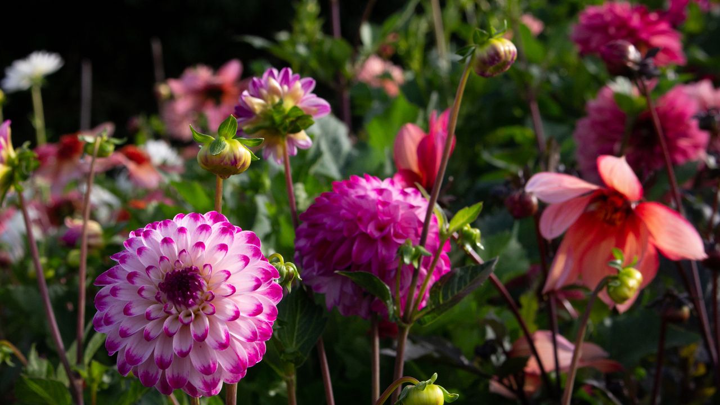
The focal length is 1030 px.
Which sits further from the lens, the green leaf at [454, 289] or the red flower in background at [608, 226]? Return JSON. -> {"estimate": "red flower in background"}
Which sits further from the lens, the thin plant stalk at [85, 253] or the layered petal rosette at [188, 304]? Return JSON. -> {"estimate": "thin plant stalk"}
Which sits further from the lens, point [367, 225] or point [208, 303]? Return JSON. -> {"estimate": "point [367, 225]"}
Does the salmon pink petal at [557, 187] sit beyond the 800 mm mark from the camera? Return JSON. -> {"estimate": false}
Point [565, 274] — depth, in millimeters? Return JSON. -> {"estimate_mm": 625}
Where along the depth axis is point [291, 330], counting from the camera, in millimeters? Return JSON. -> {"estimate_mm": 550}
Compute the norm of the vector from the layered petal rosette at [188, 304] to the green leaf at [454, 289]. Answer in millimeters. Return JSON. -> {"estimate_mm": 153}
